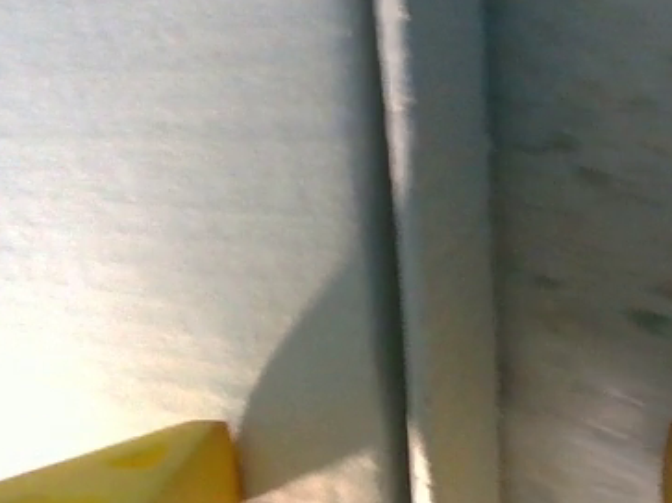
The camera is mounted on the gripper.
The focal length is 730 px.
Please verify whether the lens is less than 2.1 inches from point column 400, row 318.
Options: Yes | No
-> No
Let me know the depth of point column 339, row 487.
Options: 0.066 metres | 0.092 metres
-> 0.092 metres
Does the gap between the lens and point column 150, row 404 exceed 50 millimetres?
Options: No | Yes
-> Yes
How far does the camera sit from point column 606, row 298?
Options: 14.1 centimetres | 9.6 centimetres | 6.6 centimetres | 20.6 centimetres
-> 9.6 centimetres
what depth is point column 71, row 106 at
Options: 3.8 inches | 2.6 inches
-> 3.8 inches
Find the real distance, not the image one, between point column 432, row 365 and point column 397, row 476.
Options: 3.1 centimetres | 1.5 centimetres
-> 1.5 centimetres
